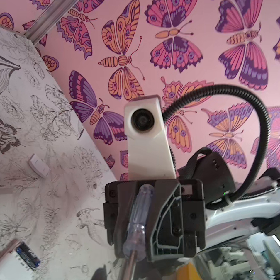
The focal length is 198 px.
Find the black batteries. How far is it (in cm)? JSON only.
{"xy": [28, 255], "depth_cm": 31.5}
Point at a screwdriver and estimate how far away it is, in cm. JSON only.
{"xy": [136, 221], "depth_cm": 13.9}
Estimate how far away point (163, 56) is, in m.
0.677
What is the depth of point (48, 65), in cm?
77.0
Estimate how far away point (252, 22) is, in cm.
59.9
